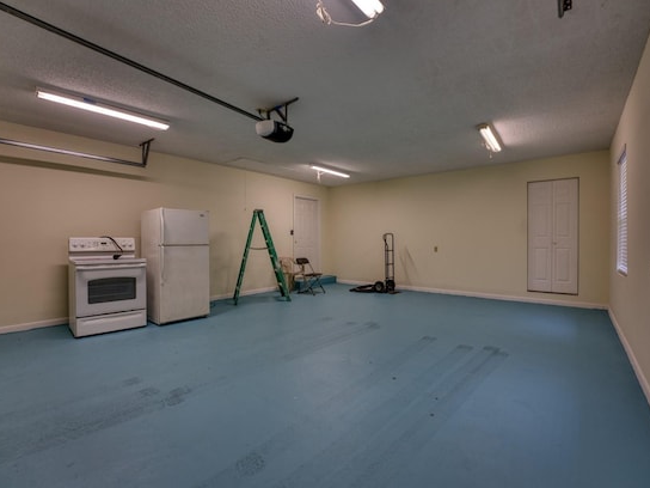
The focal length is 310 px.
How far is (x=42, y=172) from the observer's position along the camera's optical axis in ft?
14.4

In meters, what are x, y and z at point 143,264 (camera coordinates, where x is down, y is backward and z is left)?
(0.30, -4.50, 2.55)

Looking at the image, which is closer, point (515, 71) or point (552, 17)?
point (552, 17)

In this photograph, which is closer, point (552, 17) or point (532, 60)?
point (552, 17)

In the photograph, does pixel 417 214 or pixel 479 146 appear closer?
pixel 479 146

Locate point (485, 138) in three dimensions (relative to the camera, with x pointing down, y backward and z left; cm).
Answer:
(-148, -436, -225)

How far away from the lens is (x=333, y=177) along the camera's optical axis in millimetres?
7487

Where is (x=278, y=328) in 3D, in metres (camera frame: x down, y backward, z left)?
(1.15, -4.30, 0.62)

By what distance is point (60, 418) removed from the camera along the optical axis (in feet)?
7.15

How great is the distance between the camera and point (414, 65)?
2691 mm

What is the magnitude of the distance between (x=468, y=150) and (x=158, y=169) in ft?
17.3

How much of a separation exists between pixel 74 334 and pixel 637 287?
6.09 meters

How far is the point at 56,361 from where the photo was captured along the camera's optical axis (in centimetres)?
319

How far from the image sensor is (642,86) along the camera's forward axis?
2535mm

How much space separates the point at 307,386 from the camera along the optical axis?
256 cm

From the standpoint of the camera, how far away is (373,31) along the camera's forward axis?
2.26m

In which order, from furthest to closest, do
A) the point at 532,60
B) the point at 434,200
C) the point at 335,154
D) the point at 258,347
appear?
the point at 434,200 → the point at 335,154 → the point at 258,347 → the point at 532,60

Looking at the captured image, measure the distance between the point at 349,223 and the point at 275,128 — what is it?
5338mm

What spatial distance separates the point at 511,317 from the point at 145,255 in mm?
5735

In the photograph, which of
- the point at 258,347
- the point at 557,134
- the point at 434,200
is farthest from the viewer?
the point at 434,200

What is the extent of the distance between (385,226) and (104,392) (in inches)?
252

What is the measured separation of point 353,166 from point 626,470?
5648mm

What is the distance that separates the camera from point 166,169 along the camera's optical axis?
5607mm
